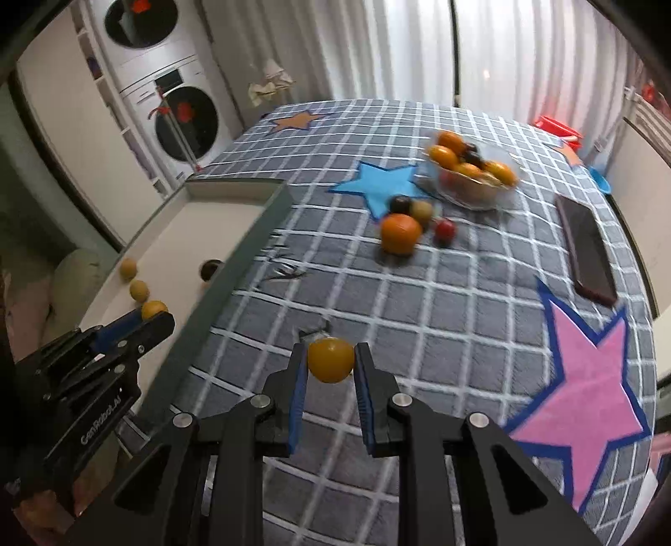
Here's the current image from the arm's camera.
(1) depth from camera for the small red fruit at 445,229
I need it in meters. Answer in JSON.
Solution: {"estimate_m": 0.222}
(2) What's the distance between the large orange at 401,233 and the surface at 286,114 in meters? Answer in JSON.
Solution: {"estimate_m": 0.525}
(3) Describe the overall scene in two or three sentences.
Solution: A robot gripper holds a small yellow-orange round fruit above a table covered with a grey and white checked cloth. On the table are a tray with a few small fruits, a clear bowl of fruit, a phone and several star shapes. Stacked white laundry machines and pale curtains are in the background.
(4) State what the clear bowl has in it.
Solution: The clear bowl has orange and dark round fruits in it.
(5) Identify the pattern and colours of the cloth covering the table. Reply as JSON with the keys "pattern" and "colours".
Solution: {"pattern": "checked grid", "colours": ["grey", "white"]}
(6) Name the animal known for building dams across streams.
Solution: The beaver
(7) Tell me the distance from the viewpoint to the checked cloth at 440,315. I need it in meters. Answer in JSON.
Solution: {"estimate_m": 0.193}
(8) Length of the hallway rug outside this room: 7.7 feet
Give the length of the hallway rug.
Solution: 7.7 feet
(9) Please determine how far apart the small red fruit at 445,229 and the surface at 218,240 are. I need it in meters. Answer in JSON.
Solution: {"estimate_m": 0.255}
